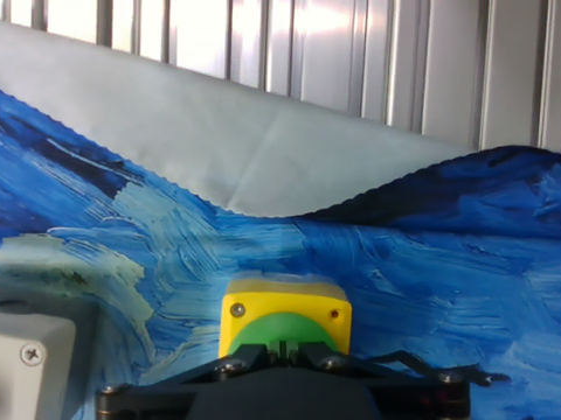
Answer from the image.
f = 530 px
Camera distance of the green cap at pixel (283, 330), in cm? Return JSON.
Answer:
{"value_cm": 24.6}
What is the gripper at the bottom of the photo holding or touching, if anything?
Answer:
The gripper is over the green button on a yellow box and appears to be touching it.
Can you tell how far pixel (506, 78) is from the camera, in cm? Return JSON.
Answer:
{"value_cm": 34.0}
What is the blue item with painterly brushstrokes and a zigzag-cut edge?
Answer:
It is a piece of printed cloth with its edge folded over to show the pale underside.
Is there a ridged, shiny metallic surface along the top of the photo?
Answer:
Yes, there is.
